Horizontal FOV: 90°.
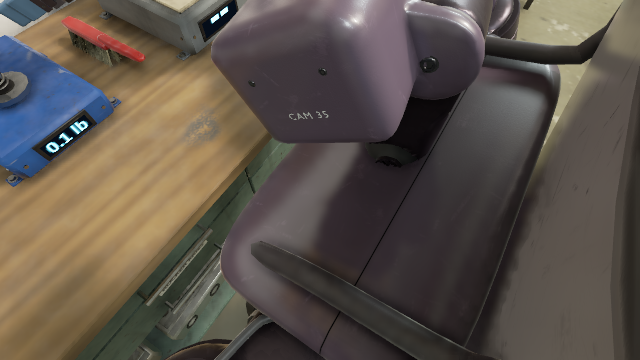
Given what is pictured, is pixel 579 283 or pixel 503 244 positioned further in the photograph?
pixel 503 244

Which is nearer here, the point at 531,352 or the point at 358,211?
the point at 531,352

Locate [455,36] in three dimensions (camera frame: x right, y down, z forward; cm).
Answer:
(5.7, -6.1, 13.5)

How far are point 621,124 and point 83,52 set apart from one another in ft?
3.414

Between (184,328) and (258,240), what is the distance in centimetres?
103.5

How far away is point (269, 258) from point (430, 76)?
5.49 inches

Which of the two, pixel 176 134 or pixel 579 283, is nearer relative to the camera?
pixel 579 283

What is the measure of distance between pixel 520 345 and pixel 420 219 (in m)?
0.100

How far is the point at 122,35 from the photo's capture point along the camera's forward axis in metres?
0.845

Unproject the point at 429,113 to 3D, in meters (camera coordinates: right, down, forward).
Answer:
(0.064, -0.039, 0.188)

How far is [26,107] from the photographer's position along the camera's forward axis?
0.631 meters

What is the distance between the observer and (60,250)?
22.21 inches

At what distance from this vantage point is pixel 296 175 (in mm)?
247

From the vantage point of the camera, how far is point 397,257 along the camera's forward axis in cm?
19.5

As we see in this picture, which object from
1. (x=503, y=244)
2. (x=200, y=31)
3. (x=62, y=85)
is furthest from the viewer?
(x=200, y=31)

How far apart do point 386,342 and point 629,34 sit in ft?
0.587

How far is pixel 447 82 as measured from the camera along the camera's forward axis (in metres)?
0.155

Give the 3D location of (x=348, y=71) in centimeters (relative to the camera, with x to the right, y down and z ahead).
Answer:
(1.1, -4.1, 11.9)

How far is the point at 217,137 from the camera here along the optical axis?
2.260 ft

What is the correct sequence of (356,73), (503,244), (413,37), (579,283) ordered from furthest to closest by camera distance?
(503,244) > (413,37) > (356,73) > (579,283)

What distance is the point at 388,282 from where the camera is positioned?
7.37 inches

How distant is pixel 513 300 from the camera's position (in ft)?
0.468

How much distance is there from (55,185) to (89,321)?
0.943ft
